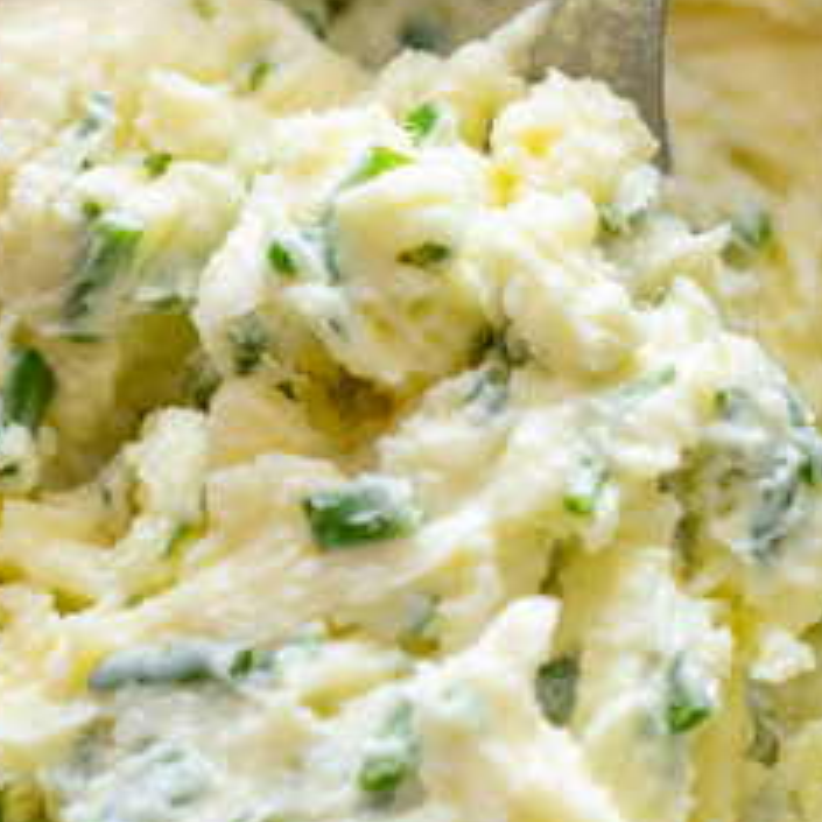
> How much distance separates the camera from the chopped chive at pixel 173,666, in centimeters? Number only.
31.6
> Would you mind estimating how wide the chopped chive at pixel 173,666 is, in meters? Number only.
0.004
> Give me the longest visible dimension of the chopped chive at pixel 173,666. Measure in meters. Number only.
0.016
